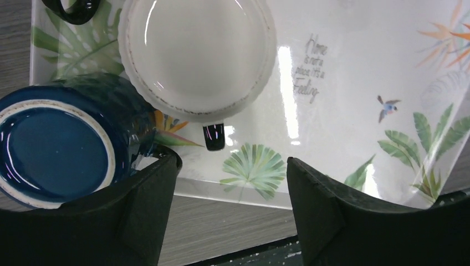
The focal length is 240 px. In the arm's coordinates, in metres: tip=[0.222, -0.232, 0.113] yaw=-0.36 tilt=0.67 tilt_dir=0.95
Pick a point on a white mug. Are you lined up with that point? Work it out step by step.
White mug: at (197, 53)
Spot straight below the gripper: (223, 150)
Error right in the picture: about -0.020 m
Error up in the picture: about 0.064 m
Picture right, in the arm's axes = (cos(yaw), sin(yaw)) = (cos(-0.36), sin(-0.36)) = (0.936, -0.352)
Picture up, in the arm's axes = (-sin(yaw), cos(yaw)) = (0.352, 0.936)
Move = error right * picture right + error up * picture up = -0.020 * (0.936, -0.352) + 0.064 * (0.352, 0.936) = (0.004, 0.067) m
Target = tip + move = (0.222, -0.232) + (0.004, 0.067) = (0.226, -0.165) m
Distance to move = sqrt(0.004^2 + 0.067^2) = 0.067 m
Lined up (within 0.02 m)? 0.067 >= 0.02, so no
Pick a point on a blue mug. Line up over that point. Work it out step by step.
Blue mug: at (55, 149)
Spot straight below the gripper: (223, 150)
Error right in the picture: about -0.103 m
Error up in the picture: about 0.012 m
Picture right, in the arm's axes = (cos(yaw), sin(yaw)) = (cos(-0.36), sin(-0.36)) = (0.936, -0.352)
Picture up, in the arm's axes = (-sin(yaw), cos(yaw)) = (0.352, 0.936)
Move = error right * picture right + error up * picture up = -0.103 * (0.936, -0.352) + 0.012 * (0.352, 0.936) = (-0.092, 0.047) m
Target = tip + move = (0.222, -0.232) + (-0.092, 0.047) = (0.130, -0.185) m
Distance to move = sqrt((-0.092)^2 + 0.047^2) = 0.103 m
Already lined up (within 0.02 m)? 0.103 >= 0.02, so no
